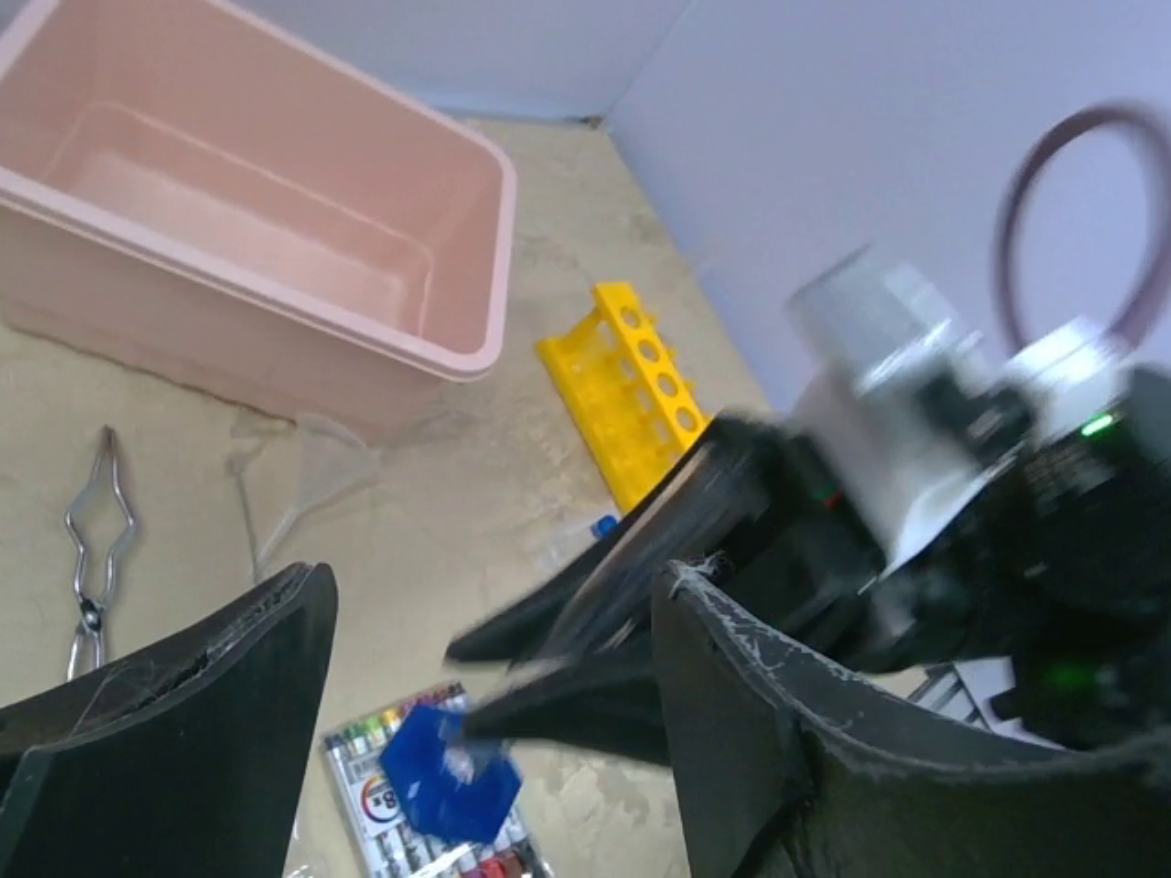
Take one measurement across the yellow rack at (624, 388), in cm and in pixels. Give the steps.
Physical size ≈ 9.8 cm
Edge pixels: (573, 418), (674, 364)
Size in the image = √((674 - 573)² + (418 - 364)²) = 115 px
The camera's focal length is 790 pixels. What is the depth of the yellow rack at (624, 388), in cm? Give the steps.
Distance = focal length · physical size / size in the image = 790 · 9.8 / 115 = 67.3 cm
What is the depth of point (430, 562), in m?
0.54
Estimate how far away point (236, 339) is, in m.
0.44
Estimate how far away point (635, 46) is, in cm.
88.6
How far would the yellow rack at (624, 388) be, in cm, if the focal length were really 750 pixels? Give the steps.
Distance = focal length · physical size / size in the image = 750 · 9.8 / 115 = 63.9 cm
